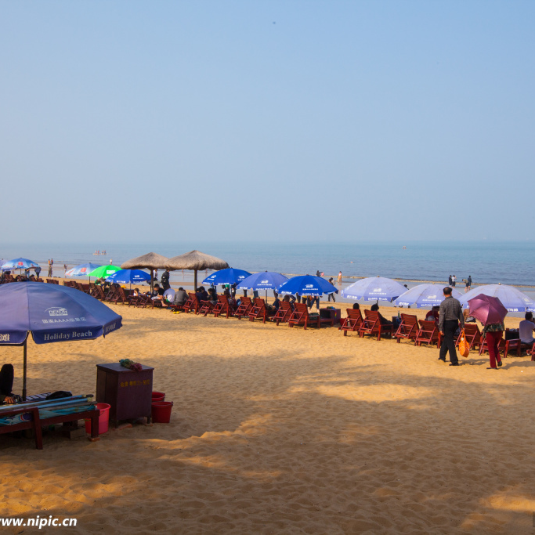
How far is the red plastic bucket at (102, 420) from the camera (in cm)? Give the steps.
Endpoints: (99, 402), (99, 434)
Physical size ≈ 35.9 cm
Size in pixels = 434 − 402 = 32 px
Focal length ≈ 520 px
Distance = focal length × physical size ÷ size in pixels = 520 × 35.9 ÷ 32 = 583.4 cm
